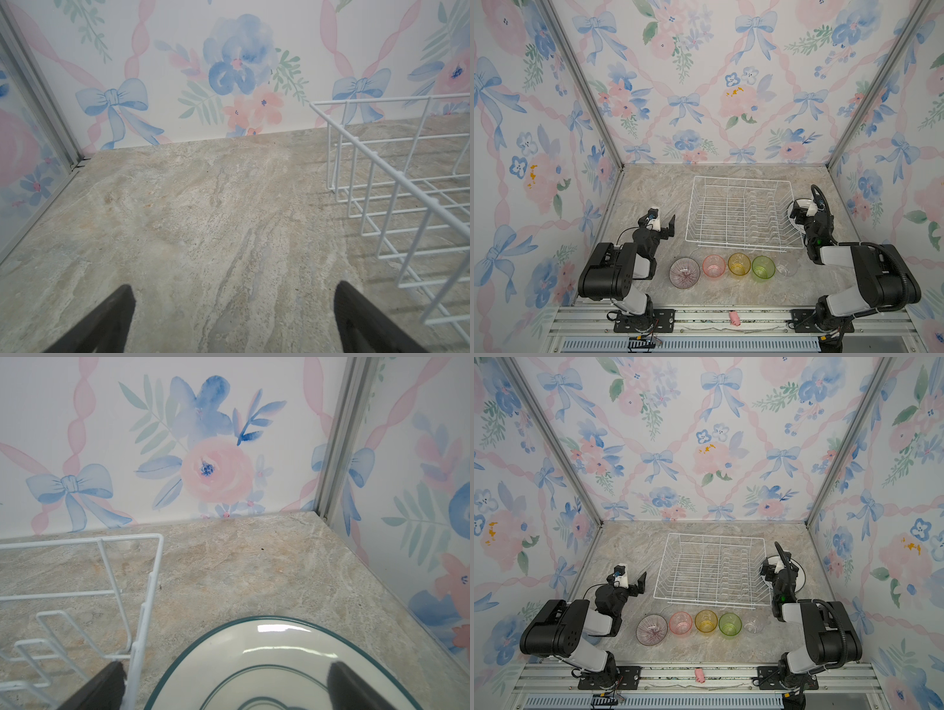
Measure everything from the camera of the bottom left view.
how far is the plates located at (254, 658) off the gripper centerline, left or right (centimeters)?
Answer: Right by 2.7 cm
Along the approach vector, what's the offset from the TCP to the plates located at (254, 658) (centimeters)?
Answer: 6.9 cm
